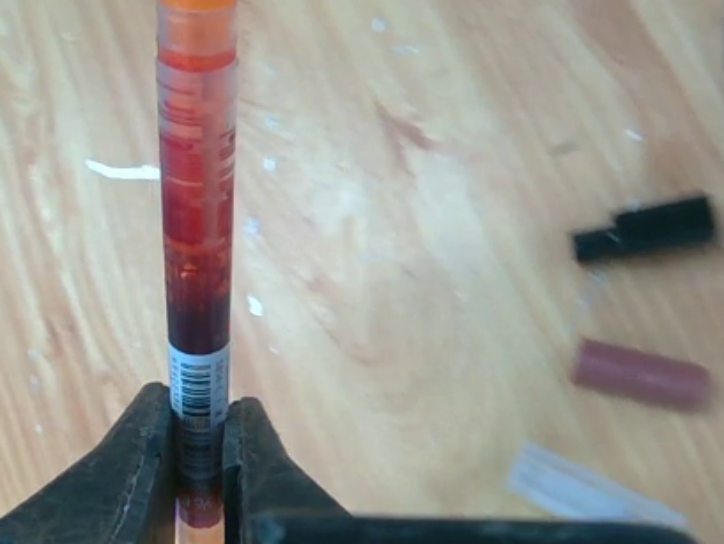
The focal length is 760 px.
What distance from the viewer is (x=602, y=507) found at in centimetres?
20.9

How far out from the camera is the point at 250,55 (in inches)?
10.16

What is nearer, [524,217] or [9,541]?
[9,541]

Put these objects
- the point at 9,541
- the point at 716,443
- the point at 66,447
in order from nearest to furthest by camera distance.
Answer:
the point at 9,541, the point at 716,443, the point at 66,447

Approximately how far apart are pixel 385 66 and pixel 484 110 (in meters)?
0.035

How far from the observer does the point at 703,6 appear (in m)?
0.222

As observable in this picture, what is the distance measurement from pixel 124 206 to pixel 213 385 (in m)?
0.167

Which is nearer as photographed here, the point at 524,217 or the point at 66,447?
the point at 524,217

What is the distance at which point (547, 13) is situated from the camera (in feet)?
0.765

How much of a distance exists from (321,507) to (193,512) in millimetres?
49

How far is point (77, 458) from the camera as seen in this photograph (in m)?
0.259

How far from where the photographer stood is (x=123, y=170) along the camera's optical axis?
267 millimetres

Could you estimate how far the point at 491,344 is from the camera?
0.226 m

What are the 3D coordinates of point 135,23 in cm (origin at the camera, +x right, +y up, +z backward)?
(-8.3, 9.1, -27.2)

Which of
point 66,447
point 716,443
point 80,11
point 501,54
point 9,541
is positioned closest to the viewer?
point 9,541

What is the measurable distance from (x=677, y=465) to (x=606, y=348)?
0.035 metres

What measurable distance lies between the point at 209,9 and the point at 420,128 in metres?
0.157

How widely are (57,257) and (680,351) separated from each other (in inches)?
8.08

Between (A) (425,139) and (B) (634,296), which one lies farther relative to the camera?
(A) (425,139)

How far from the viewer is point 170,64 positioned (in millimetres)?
90

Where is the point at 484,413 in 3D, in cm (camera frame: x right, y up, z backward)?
(3.4, -4.1, -22.4)

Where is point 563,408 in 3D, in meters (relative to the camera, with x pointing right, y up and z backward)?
(0.054, -0.038, -0.219)

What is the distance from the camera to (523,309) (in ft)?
0.738
